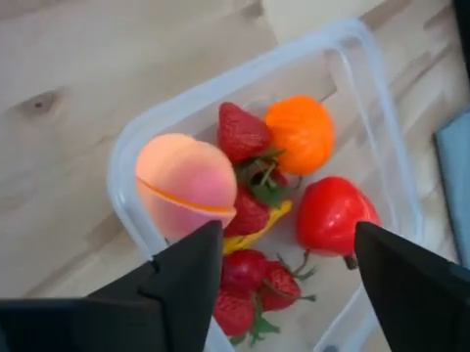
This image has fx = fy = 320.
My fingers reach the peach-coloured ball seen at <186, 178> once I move 43 millimetres left, 8 millimetres up and 33 millimetres forward.
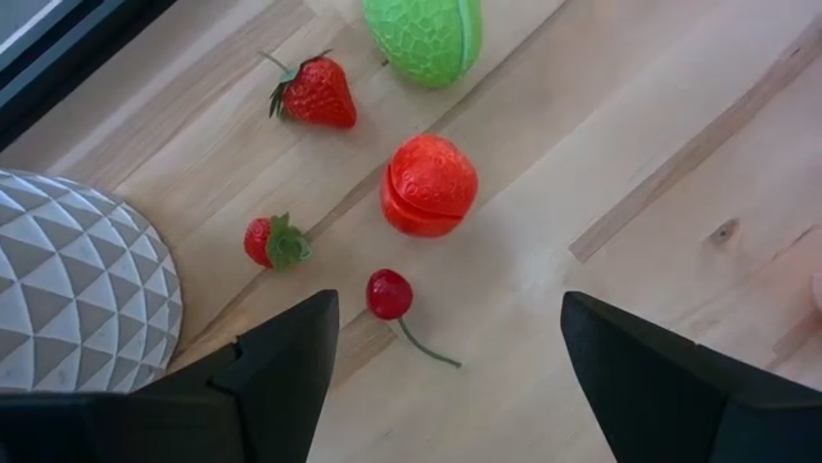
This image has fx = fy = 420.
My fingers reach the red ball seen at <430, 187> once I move 4 millimetres left, 15 millimetres up and 74 millimetres forward.
